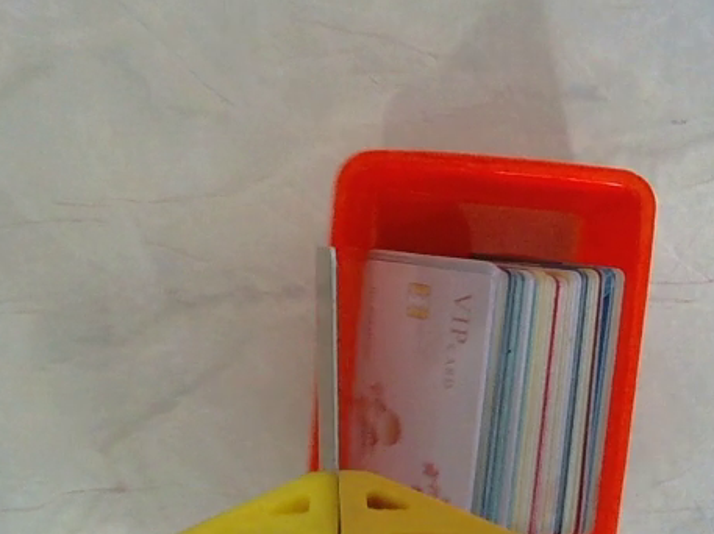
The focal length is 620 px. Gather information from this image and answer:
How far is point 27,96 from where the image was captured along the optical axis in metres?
0.239

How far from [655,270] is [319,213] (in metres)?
0.123

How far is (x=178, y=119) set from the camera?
23.5 cm

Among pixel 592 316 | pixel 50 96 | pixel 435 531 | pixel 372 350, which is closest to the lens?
pixel 435 531

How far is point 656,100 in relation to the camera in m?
0.221

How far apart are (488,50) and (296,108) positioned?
0.073 metres

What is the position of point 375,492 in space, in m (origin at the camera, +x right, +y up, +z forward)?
(0.002, -0.030, 0.082)

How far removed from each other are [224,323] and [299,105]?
88 millimetres

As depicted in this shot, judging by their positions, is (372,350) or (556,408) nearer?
(556,408)

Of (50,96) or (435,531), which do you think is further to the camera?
(50,96)

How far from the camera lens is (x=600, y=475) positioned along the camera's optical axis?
0.191m

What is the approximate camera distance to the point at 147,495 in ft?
0.794

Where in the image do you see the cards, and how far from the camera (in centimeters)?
[538, 383], 19.0 centimeters

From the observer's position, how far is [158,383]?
0.786 ft

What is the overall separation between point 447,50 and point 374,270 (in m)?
0.085

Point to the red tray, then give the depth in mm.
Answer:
(492, 178), 188 mm

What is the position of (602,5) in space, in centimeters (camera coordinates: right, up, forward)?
(8.7, 9.3, 22.1)

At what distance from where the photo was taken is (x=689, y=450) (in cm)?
22.5

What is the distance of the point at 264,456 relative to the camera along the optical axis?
0.779ft
